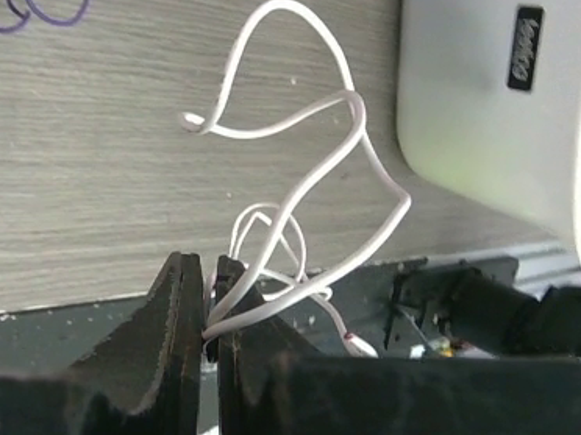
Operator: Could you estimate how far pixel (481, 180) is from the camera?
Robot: 39.2 cm
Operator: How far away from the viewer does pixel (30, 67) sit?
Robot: 25.3 cm
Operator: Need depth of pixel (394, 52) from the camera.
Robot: 42.0 cm
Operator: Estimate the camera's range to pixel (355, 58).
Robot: 39.5 cm
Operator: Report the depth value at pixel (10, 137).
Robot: 25.7 cm
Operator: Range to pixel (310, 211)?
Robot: 41.2 cm
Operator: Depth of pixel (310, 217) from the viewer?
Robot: 41.4 cm
